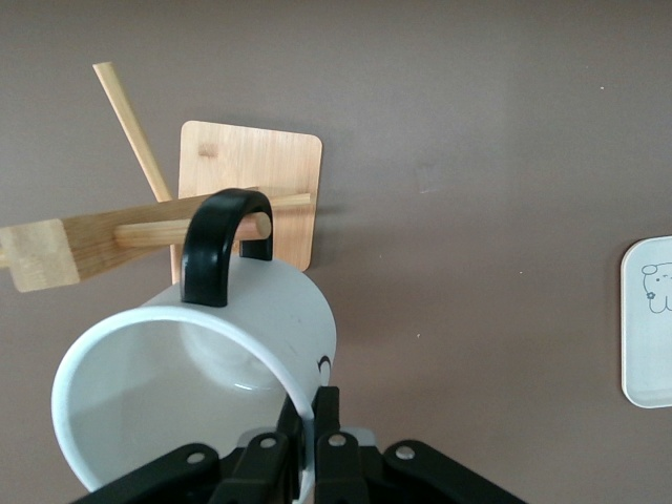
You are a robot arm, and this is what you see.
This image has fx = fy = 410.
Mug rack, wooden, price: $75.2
Q1. For this image, determine the depth of the black handle at (221, 247). (in mm)
A1. 127 mm

Q2. depth of the spot at pixel (191, 191)
(in mm)
A2. 475 mm

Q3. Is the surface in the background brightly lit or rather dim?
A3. Rather dim

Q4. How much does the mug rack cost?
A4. $75.2

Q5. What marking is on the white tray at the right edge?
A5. A simple cartoon line drawing

Q6. What is the direct line distance between the spot at pixel (221, 256) and the black handle at (221, 247) in mm?
A6. 3 mm

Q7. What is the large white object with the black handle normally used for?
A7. It is normally used for holding drinks.

Q8. The spot at pixel (221, 256) is how far from the camera in mm?
A8. 127 mm

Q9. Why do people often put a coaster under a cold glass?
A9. It keeps moisture from the glass from marking the table.

